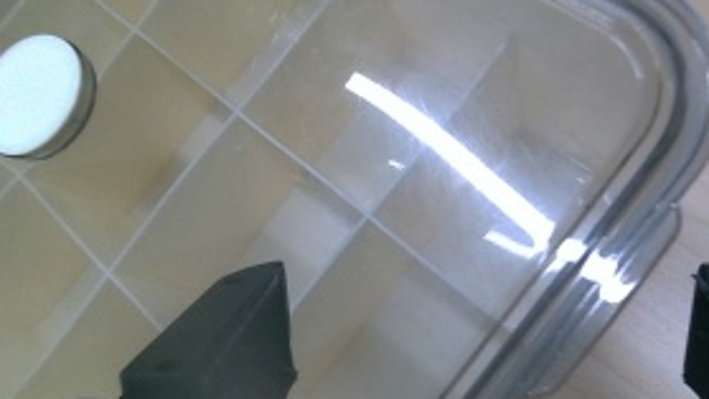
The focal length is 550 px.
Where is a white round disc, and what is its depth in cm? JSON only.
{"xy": [31, 95], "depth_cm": 14.6}
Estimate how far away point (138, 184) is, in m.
0.225
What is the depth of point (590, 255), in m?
0.101
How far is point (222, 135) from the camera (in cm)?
16.8
